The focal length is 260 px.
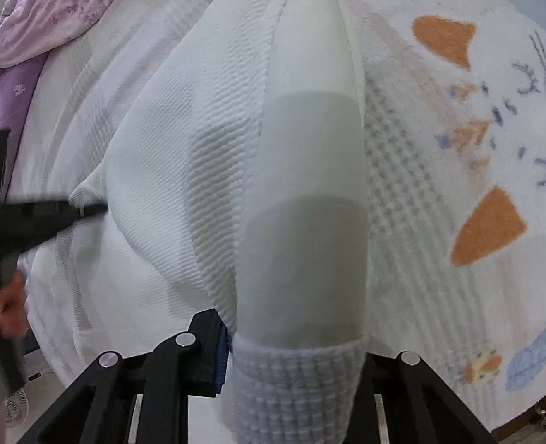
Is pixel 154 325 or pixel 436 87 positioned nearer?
pixel 436 87

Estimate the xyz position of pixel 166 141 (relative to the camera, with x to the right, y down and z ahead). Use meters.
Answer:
(-0.073, -0.057, 0.161)

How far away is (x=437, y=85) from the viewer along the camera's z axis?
0.381 feet

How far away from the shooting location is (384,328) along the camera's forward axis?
0.483ft

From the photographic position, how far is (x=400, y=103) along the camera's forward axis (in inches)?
5.03

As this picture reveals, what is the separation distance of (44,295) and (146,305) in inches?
19.25

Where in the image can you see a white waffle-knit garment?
(193, 166)

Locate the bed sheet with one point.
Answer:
[483,166]

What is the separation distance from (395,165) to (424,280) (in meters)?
0.071

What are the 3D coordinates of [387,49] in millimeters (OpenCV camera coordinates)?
(73, -108, 122)

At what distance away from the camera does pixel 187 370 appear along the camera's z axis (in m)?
0.063

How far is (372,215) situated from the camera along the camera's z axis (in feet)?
0.468

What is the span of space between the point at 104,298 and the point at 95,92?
0.259 m

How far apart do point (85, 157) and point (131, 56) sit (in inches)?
5.23

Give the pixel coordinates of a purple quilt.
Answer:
(49, 9)

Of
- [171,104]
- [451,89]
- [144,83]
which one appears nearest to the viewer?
[451,89]

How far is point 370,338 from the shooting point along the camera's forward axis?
0.500 ft

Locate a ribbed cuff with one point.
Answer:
(293, 406)

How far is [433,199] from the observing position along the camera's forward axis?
130 mm

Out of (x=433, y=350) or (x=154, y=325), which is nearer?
(x=433, y=350)

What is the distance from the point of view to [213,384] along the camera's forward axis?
0.194 feet
